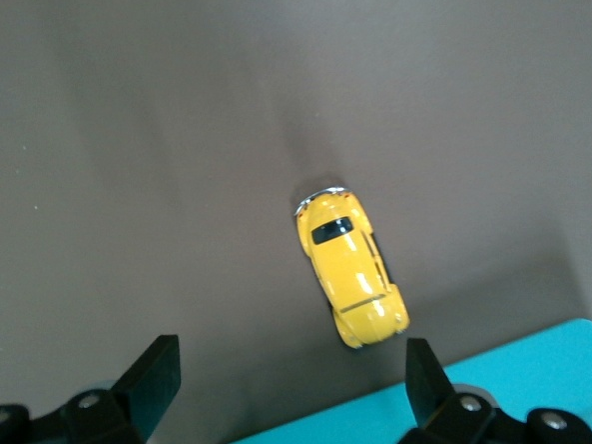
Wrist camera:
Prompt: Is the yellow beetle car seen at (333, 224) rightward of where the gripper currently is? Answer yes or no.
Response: Yes.

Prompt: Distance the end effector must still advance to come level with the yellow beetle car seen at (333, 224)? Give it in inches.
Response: 3.2 in along the approach axis.

